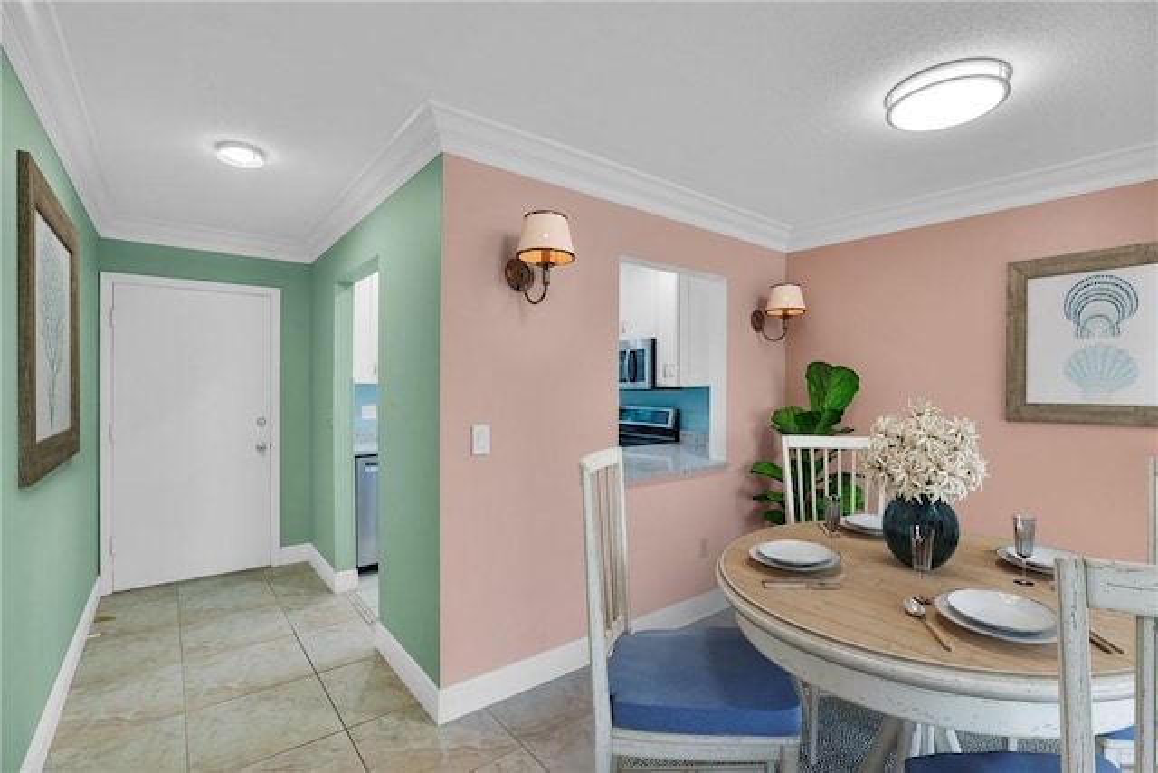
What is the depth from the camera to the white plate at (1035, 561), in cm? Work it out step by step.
Edge pixels: (995, 551), (1074, 553)
Physical size parallel to the image plane ≈ 22.7 cm
Apparent size = sqrt((1074 - 995)^2 + (553 - 551)^2) = 79 px
Focal length ≈ 540 px
Distance = focal length * physical size / apparent size = 540 * 22.7 / 79 = 155.2 cm
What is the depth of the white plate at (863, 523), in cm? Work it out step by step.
Edge pixels: (840, 522), (882, 527)
Physical size parallel to the image plane ≈ 15.4 cm
Apparent size = sqrt((882 - 840)^2 + (527 - 522)^2) = 42 px
Distance = focal length * physical size / apparent size = 540 * 15.4 / 42 = 198.0 cm
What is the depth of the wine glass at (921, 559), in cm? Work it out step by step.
Edge pixels: (923, 524), (923, 605)
Physical size parallel to the image plane ≈ 21.8 cm
Apparent size = 605 - 524 = 81 px
Distance = focal length * physical size / apparent size = 540 * 21.8 / 81 = 145.3 cm
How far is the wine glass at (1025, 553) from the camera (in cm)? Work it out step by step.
Edge pixels: (1024, 515), (1024, 584)
Physical size parallel to the image plane ≈ 18.1 cm
Apparent size = 584 - 515 = 69 px
Distance = focal length * physical size / apparent size = 540 * 18.1 / 69 = 141.7 cm
